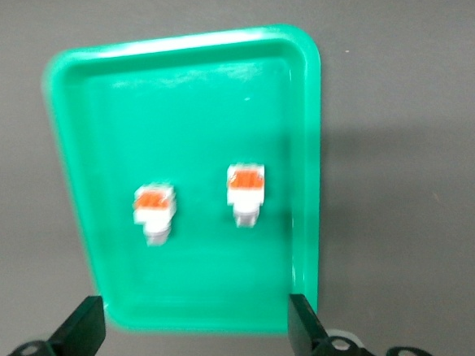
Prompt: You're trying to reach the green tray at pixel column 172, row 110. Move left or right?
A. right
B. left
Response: B

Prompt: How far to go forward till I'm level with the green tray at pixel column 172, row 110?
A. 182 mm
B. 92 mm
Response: A

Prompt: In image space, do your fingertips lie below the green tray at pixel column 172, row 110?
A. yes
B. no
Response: A

